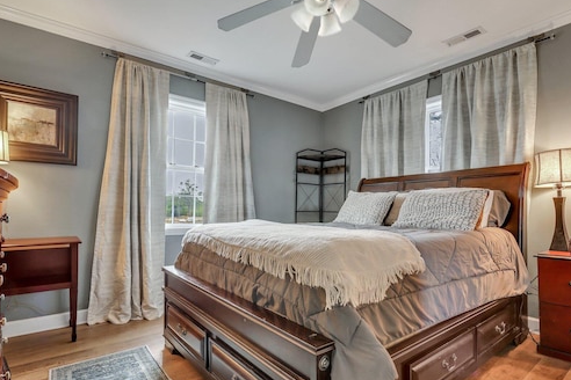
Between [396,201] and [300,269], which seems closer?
[300,269]

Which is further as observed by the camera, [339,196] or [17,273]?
[339,196]

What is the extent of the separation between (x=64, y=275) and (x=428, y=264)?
277 centimetres

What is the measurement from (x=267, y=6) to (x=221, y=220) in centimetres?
234

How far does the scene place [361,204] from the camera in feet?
10.3

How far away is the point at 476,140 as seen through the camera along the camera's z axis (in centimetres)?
297

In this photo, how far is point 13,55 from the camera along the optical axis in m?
2.70

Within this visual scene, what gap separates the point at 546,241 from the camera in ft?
8.45

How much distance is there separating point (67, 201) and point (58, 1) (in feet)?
5.31

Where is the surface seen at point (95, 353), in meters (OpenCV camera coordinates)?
(-1.38, 1.20, 2.19)

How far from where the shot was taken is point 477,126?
2.97m

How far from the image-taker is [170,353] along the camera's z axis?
7.10ft

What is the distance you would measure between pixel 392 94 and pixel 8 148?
3757 millimetres

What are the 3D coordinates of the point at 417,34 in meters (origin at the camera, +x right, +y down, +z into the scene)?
(1.20, -1.41, 2.89)

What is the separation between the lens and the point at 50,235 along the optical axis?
9.01 ft

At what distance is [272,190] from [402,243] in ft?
9.61

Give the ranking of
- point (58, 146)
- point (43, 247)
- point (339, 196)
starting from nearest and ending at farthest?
point (43, 247)
point (58, 146)
point (339, 196)

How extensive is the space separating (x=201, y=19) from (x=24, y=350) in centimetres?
296

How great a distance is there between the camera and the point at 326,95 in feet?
14.6

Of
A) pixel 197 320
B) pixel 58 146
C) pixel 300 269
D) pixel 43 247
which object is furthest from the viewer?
pixel 58 146

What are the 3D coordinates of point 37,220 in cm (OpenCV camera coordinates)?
(-215, 28, 270)

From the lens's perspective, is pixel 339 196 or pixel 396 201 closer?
pixel 396 201

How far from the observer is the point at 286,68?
364 centimetres
